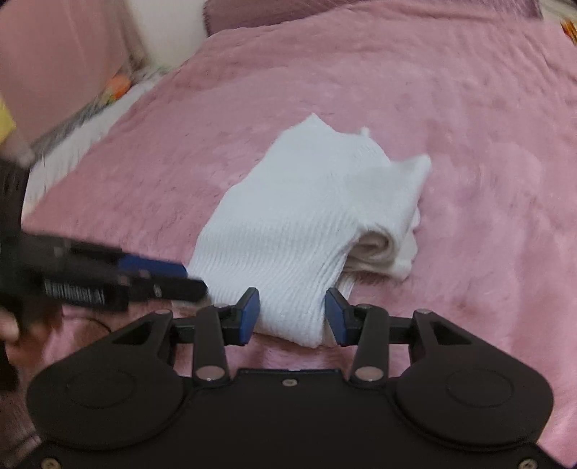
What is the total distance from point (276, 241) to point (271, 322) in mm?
54

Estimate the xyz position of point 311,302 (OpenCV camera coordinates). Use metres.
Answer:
(0.011, 0.037, 0.143)

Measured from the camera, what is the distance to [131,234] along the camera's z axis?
0.338 meters

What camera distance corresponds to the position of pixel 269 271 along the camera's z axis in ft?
0.551

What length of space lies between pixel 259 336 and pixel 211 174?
0.902ft

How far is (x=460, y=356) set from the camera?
0.054 metres

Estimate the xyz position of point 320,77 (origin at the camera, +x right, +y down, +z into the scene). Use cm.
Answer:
(7.9, -42.0, 62.7)

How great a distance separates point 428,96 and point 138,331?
1.826 ft

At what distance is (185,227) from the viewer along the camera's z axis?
0.313m

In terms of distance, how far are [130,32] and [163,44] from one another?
0.805 feet

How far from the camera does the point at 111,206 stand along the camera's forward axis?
428 mm

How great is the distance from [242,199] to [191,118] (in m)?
0.565

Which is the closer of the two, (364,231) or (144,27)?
(364,231)

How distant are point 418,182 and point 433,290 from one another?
3.56 inches

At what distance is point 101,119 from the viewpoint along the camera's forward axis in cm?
94.1

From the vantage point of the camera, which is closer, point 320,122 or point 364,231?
point 364,231

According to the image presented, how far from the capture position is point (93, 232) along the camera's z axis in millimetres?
380

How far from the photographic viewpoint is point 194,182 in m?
0.387

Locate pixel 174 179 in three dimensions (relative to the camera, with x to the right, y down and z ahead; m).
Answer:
(-0.198, -0.093, 0.416)

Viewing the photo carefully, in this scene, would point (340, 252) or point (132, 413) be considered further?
point (340, 252)

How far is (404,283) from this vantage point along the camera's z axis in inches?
7.21

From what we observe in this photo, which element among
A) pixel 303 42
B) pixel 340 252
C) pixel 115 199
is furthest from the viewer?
pixel 303 42

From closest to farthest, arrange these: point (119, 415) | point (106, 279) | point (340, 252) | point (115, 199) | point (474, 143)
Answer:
point (119, 415) < point (106, 279) < point (340, 252) < point (474, 143) < point (115, 199)
